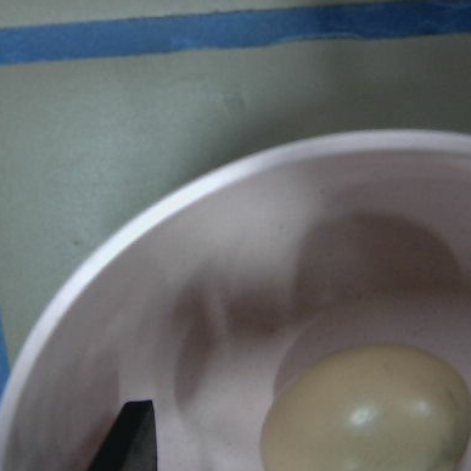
The distance from the gripper fingertips to the egg is what?
(1) 0.1 inches (2) 0.2 inches (3) 0.9 inches (4) 0.4 inches
(3) 0.9 inches

